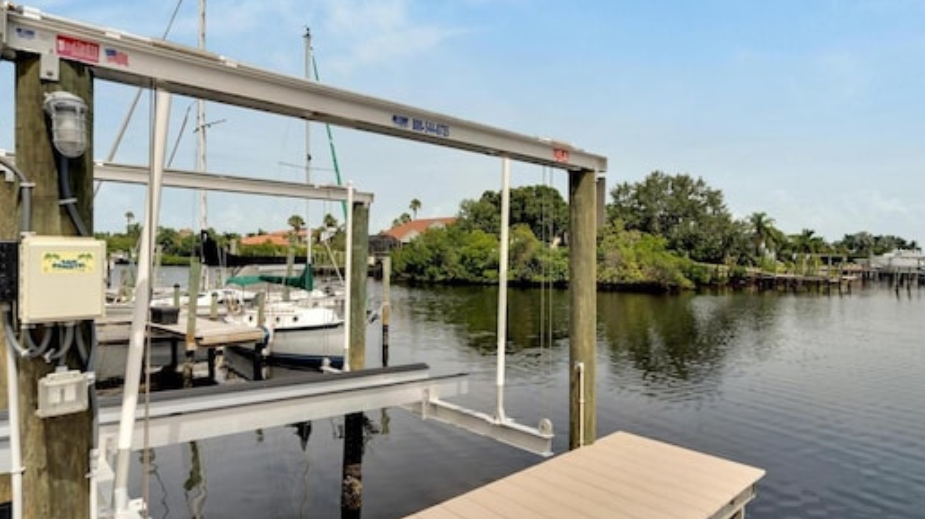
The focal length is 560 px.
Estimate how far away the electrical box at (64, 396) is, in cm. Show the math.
Endpoints: (37, 392), (90, 392)
Physical size ≈ 27.6 cm
Size in the image = 90 − 37 = 53 px
Depth = focal length × physical size ÷ size in the image = 560 × 27.6 ÷ 53 = 291.6 cm
